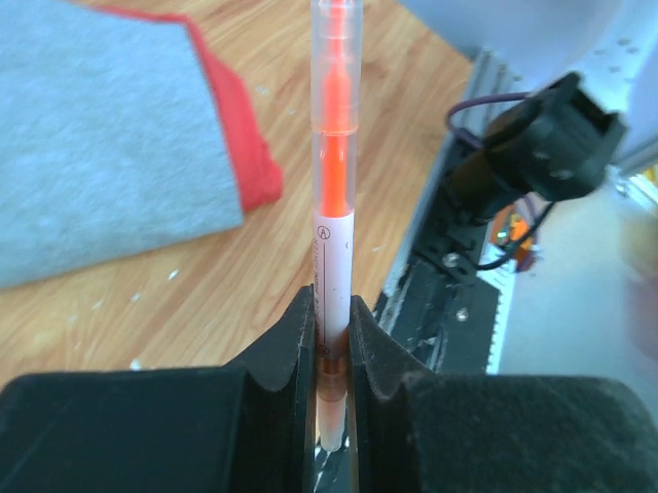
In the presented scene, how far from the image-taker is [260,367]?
81 mm

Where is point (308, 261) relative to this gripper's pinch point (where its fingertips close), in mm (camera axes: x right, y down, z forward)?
(-20, -10, 162)

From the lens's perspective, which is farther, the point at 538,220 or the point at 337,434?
the point at 538,220

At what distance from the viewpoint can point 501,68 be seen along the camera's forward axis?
0.596 m

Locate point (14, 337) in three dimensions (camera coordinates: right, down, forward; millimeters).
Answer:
(-170, 46, 211)

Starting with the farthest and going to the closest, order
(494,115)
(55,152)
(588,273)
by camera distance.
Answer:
(494,115) → (588,273) → (55,152)

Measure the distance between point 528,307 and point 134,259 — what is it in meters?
0.359

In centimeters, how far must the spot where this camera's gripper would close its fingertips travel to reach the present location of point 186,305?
14.4

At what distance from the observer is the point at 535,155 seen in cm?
29.8

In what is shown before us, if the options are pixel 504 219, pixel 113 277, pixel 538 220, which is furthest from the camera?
pixel 504 219

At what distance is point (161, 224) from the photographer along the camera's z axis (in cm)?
24.2

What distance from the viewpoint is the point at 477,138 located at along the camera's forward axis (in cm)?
47.6

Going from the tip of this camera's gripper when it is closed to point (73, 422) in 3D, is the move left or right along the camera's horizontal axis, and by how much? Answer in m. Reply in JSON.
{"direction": "left", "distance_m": 0.020}

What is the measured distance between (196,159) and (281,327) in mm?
194

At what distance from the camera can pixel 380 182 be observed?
381 millimetres

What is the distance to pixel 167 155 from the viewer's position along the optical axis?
25.8 centimetres

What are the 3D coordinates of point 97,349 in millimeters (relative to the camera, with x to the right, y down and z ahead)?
(-135, 56, 225)

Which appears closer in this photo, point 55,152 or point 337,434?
point 337,434

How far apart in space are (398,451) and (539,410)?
0.056 ft

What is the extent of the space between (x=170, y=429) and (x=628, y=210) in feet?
2.377

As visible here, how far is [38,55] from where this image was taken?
236 mm

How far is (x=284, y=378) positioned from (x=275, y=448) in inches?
0.70

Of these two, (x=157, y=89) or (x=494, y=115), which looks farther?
(x=494, y=115)

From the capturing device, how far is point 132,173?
24.0cm

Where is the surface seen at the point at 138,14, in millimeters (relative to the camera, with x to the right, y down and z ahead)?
(-157, -188, 317)

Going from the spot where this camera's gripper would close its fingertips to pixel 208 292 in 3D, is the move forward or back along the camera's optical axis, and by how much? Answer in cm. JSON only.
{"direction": "forward", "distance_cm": 11.7}

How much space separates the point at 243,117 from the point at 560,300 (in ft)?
1.219
